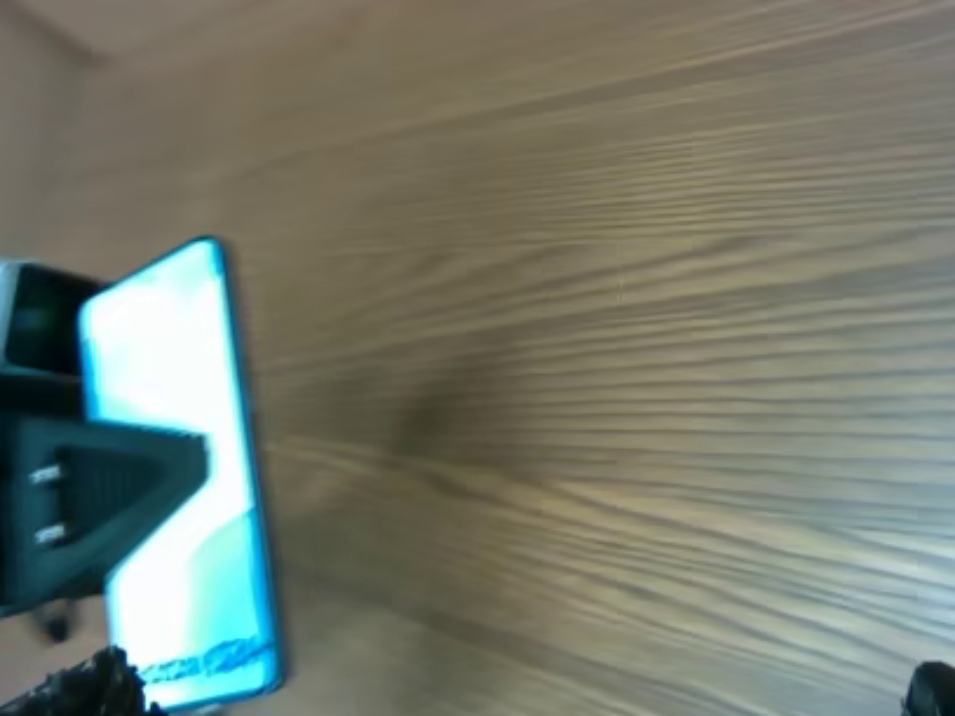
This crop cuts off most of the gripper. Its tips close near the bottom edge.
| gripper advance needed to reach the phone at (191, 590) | 13cm |
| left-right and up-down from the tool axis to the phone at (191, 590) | 11cm left, 9cm down |
